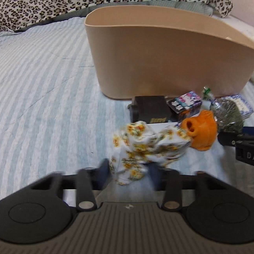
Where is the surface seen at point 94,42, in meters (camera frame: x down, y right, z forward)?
(-0.094, -0.037, 0.140)

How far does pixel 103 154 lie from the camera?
0.162m

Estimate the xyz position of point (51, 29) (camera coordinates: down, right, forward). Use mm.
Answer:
(-411, -321, 453)

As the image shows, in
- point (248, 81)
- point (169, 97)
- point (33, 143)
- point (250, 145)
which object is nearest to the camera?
point (250, 145)

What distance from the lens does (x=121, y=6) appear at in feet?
0.754

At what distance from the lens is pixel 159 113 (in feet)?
0.539

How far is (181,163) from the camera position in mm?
159

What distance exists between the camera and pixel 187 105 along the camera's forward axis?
178mm

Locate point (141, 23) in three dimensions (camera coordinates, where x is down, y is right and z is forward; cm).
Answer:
(-23.1, 3.2, 26.5)

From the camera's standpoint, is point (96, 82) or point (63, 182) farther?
point (96, 82)

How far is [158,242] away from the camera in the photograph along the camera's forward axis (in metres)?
0.039

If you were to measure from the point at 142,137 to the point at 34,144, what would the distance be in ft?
0.466

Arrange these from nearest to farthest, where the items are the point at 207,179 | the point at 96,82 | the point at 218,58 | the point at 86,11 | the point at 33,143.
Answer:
the point at 207,179 → the point at 218,58 → the point at 33,143 → the point at 96,82 → the point at 86,11

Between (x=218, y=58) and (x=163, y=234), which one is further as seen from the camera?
(x=218, y=58)

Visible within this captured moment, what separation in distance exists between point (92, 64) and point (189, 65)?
0.192 meters

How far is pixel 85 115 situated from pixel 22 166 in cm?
11.1

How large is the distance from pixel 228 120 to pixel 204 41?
0.108 metres

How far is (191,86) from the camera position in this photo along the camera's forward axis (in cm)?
18.9

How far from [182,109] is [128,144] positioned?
0.292ft

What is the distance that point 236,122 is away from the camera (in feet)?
0.526

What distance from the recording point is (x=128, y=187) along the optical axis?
0.141 meters

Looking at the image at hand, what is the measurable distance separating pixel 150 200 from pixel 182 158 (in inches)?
2.50

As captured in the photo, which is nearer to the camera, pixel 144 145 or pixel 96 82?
pixel 144 145
